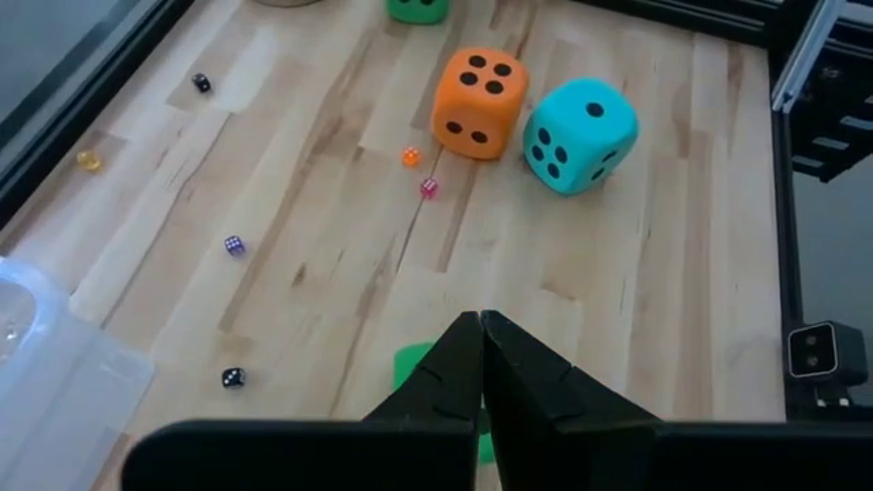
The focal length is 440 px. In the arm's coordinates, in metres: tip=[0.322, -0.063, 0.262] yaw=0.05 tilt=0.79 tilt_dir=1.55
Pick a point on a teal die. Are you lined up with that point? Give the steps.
Teal die: pixel (583, 127)
Going straight down, the gripper lands at: (428, 417)
Gap right in the picture ≈ 0.133 m
Gap up in the picture ≈ 0.242 m
Picture right, in the arm's axes = (cos(yaw), sin(yaw)) = (cos(0.05), sin(0.05)) = (0.999, 0.050)
Picture up, in the arm's axes = (-sin(yaw), cos(yaw)) = (-0.050, 0.999)
Move = gap right * picture right + gap up * picture up = 0.133 * (0.999, 0.050) + 0.242 * (-0.050, 0.999) = (0.121, 0.248) m
Goal = tip + move = (0.322, -0.063) + (0.121, 0.248) = (0.443, 0.185) m
Distance to move = sqrt(0.121^2 + 0.248^2) = 0.276 m
Lined up (within 0.02 m)? 0.276 >= 0.02, so no
